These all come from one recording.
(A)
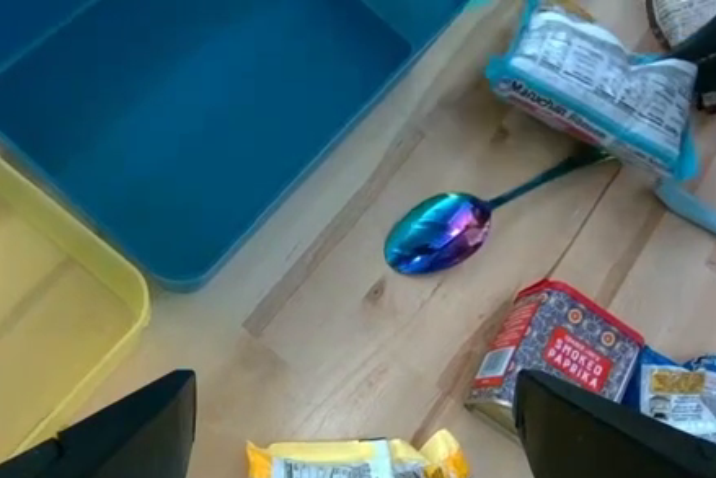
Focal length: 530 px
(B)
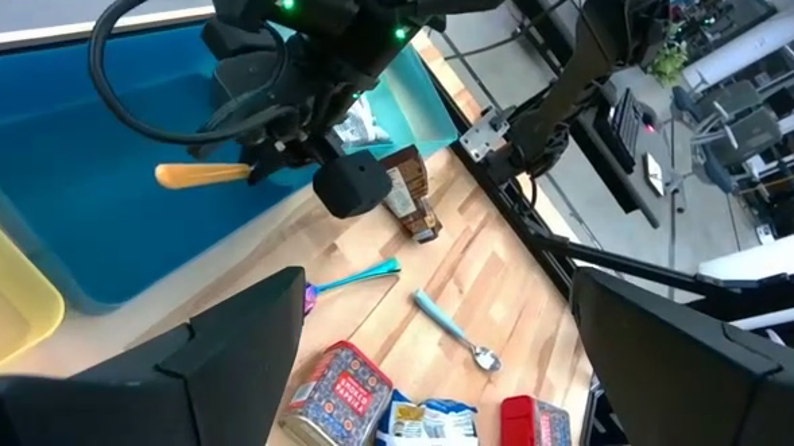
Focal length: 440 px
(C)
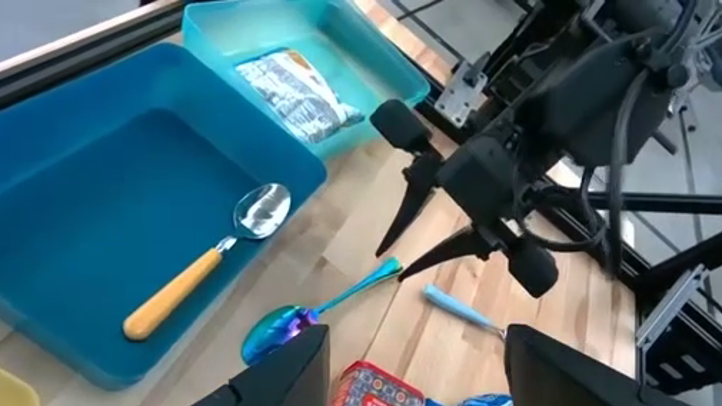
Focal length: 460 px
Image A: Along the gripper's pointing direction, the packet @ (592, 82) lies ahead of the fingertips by 25.0 cm.
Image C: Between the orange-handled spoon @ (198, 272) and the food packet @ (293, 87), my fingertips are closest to the orange-handled spoon.
